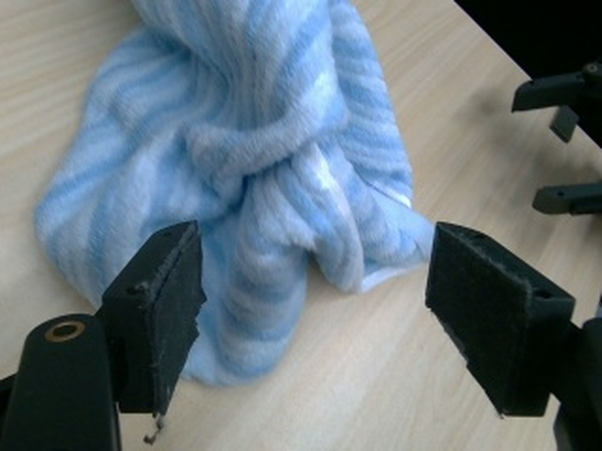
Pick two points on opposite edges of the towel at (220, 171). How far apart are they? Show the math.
True span ≈ 15.2 cm
Opposite edges: (70, 279), (376, 61)
Span in the image = √((376 - 70)² + (279 - 61)²) = 376 px
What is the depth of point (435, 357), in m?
0.210
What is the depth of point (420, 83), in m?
0.303
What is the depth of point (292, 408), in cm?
17.2
